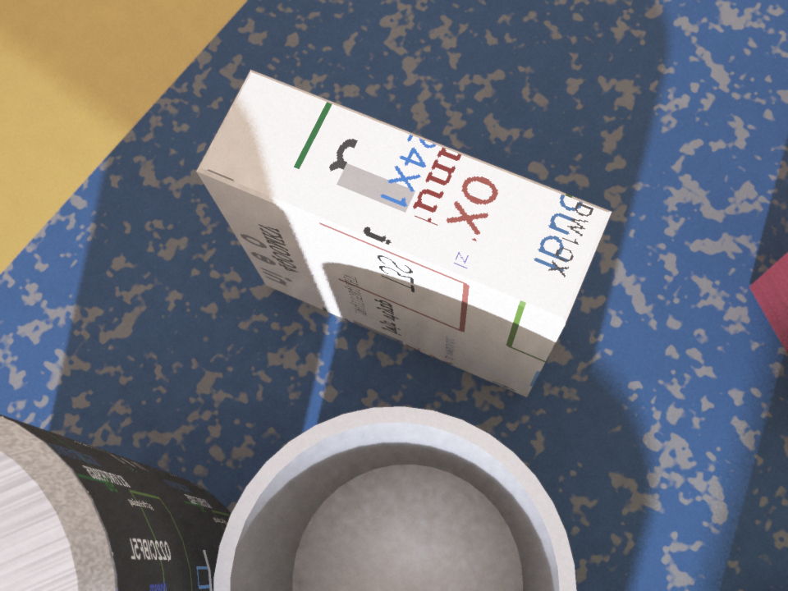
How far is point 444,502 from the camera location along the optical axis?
0.825ft

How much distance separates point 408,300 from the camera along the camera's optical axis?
0.714 feet

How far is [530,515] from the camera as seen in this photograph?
19.0cm

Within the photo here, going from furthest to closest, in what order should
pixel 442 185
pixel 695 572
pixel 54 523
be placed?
pixel 695 572, pixel 442 185, pixel 54 523

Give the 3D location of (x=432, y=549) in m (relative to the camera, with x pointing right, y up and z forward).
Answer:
(0.010, -0.066, 0.249)

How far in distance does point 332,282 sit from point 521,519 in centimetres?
7.2

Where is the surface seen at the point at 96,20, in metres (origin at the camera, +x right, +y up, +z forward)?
(-0.423, 0.391, 1.366)

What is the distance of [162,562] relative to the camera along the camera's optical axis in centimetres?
16.5

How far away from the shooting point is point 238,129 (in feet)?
0.64

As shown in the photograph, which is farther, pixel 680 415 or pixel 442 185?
pixel 680 415

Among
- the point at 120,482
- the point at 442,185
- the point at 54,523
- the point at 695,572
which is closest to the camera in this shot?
the point at 54,523

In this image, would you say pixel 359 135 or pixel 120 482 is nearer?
pixel 120 482

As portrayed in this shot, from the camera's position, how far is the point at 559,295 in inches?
7.21

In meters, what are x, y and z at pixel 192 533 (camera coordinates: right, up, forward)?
(-0.041, -0.048, 0.194)

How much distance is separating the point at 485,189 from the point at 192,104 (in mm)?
134

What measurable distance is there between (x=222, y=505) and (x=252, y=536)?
0.07m

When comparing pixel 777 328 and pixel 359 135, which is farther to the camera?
pixel 777 328

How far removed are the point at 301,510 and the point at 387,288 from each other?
0.06m

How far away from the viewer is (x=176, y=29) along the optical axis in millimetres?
1356

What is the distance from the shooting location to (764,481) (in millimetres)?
253

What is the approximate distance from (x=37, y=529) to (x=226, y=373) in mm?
131

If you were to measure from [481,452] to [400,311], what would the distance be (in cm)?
5.6

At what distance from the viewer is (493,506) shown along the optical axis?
0.25 meters
